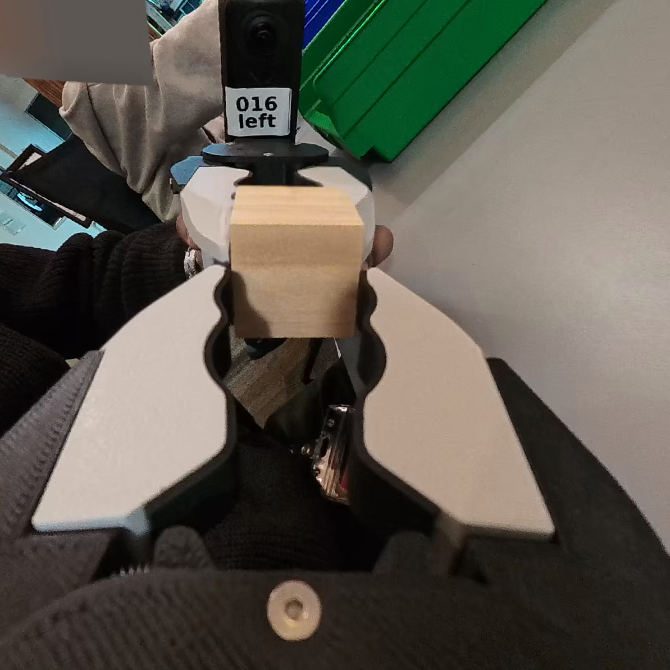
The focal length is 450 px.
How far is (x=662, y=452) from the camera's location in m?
0.150

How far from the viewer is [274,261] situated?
0.128 metres

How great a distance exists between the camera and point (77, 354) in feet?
1.351

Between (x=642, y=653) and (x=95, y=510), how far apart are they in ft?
0.228

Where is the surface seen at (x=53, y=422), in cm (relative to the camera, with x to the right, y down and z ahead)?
(-4.9, 1.4, 7.5)

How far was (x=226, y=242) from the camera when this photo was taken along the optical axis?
0.152 metres

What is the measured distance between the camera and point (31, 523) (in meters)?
0.061

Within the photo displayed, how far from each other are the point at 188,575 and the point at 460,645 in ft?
0.101

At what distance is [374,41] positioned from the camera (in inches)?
13.31

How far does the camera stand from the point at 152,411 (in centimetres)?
7.9

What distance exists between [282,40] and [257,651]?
262 millimetres

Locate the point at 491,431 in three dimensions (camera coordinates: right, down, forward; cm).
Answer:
(2.6, 1.6, 8.2)

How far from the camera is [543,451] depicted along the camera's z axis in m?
0.080

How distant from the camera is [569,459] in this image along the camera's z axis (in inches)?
3.11

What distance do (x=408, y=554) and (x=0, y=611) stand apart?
0.164ft

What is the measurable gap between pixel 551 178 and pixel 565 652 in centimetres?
24.6

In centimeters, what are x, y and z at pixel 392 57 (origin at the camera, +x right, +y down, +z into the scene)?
(4.3, -22.6, 35.0)

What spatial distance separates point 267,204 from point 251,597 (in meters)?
0.107
